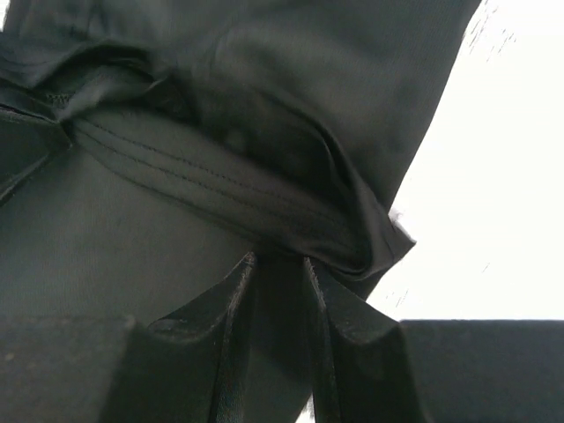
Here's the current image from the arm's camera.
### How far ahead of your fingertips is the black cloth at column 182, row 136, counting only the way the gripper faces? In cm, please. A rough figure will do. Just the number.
4

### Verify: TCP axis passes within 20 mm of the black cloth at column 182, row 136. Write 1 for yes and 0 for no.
0

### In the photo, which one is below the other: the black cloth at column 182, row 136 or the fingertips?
the fingertips

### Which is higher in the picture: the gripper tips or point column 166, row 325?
the gripper tips

